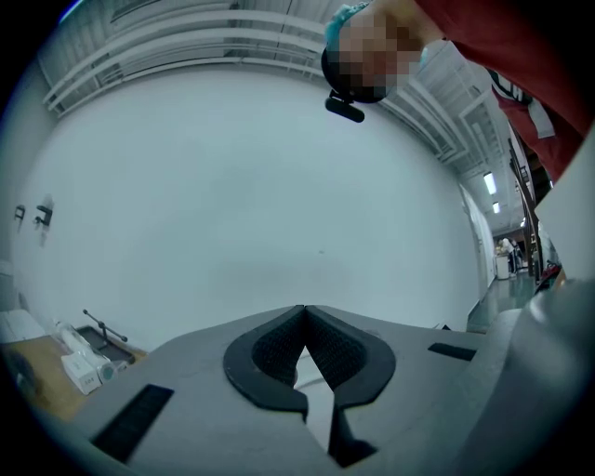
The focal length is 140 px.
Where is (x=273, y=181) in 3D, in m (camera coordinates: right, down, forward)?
(-0.104, -0.216, 0.517)

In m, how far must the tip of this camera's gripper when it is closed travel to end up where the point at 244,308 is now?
0.364

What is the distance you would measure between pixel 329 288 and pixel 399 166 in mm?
1039

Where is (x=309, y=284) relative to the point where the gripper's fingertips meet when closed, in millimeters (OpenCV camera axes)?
(21, 110, 352)

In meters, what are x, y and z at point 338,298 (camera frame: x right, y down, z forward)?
(0.141, 0.228, 0.481)

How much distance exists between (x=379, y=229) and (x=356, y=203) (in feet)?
0.567

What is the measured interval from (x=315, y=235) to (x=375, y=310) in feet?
1.346

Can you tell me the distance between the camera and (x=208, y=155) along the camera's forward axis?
1.510 ft

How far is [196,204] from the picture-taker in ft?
1.336

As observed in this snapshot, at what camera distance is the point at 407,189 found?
2.681ft

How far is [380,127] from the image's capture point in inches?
38.57

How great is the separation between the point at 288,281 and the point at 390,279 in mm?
479

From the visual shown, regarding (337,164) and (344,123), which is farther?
(344,123)

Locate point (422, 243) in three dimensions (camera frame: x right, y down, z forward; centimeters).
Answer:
(78.1, 3.8, 73.0)

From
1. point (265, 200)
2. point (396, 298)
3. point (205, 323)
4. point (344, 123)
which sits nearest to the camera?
point (205, 323)

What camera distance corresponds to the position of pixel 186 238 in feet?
1.226

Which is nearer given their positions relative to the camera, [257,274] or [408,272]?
[257,274]

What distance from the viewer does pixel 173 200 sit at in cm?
38.2

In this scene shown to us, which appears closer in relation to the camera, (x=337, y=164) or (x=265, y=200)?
(x=265, y=200)

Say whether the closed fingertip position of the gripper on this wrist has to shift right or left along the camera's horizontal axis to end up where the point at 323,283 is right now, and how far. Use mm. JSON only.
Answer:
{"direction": "right", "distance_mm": 75}

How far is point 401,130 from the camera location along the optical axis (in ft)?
3.792

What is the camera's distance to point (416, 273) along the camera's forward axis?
0.649 meters

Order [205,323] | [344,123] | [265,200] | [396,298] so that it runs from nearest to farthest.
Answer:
[205,323] → [265,200] → [396,298] → [344,123]

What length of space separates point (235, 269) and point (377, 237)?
61.0 centimetres

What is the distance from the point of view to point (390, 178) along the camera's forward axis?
2.558ft

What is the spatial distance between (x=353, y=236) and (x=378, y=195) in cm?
32.6

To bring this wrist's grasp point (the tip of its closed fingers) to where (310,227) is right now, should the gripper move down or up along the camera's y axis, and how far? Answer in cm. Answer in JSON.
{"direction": "up", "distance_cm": 9.0}
